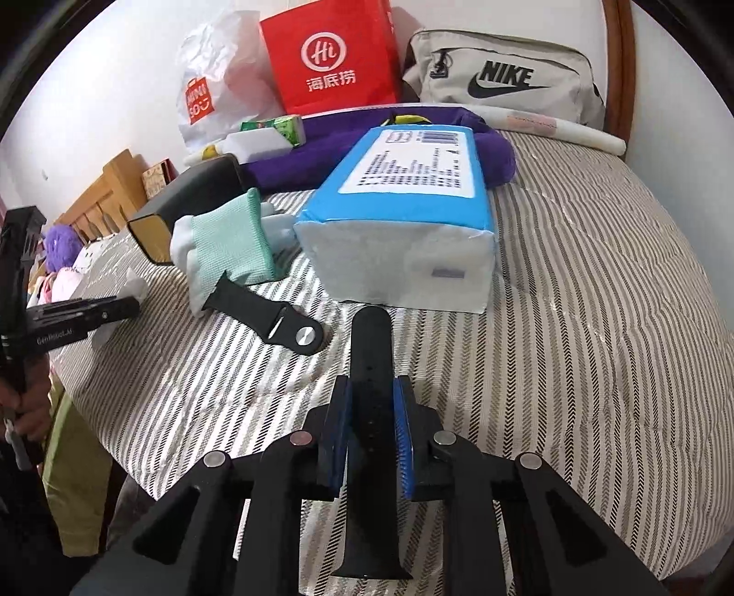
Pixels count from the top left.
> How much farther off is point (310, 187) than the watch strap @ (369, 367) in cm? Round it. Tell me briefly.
By about 14 cm.
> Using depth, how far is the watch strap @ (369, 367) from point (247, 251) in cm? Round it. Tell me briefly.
~12 cm
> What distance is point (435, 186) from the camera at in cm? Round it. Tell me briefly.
12 cm from the camera.
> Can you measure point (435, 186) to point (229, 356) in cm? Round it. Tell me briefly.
Around 15 cm.
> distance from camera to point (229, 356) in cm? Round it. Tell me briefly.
Approximately 15 cm.
